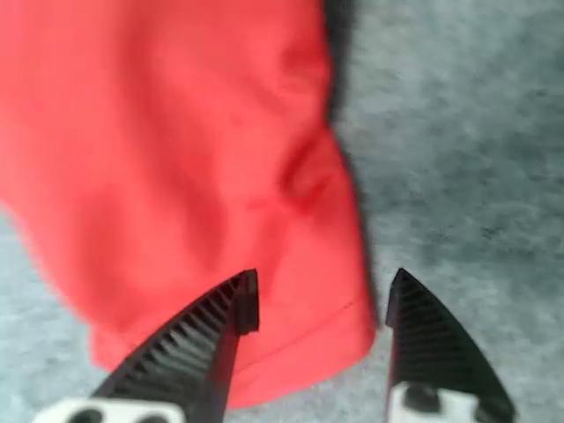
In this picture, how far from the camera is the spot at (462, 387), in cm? The camera is 7.9 centimeters from the spot at (462, 387).
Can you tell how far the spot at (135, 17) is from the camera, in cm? The camera is 11.1 centimeters from the spot at (135, 17).
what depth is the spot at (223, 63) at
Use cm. Roughly 11.9 centimeters.
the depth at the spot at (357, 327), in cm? About 14.1 centimeters.
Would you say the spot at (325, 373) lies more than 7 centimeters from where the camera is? Yep
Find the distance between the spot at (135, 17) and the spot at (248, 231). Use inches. About 3.0 inches apart.
